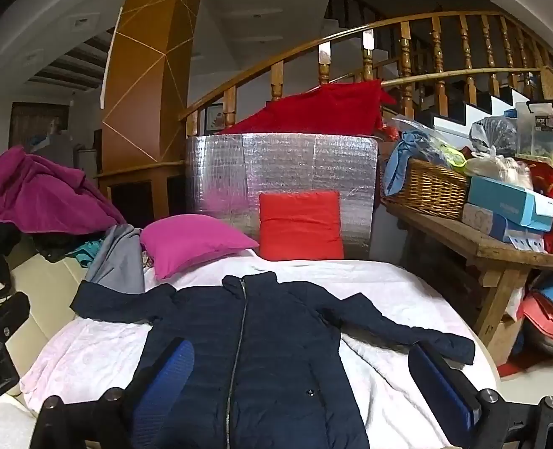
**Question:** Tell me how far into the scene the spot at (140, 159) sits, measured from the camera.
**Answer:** 109.6 centimetres

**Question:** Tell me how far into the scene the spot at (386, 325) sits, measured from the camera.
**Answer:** 53.7 centimetres

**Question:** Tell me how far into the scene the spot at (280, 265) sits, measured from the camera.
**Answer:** 101.8 centimetres

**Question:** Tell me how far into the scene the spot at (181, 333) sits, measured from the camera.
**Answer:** 56.2 centimetres

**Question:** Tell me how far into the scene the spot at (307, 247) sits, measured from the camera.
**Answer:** 114.0 centimetres

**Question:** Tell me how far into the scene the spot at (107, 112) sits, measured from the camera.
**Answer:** 103.5 centimetres

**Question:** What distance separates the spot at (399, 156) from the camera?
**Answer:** 87.8 centimetres

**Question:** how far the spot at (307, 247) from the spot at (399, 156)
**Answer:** 55.4 centimetres

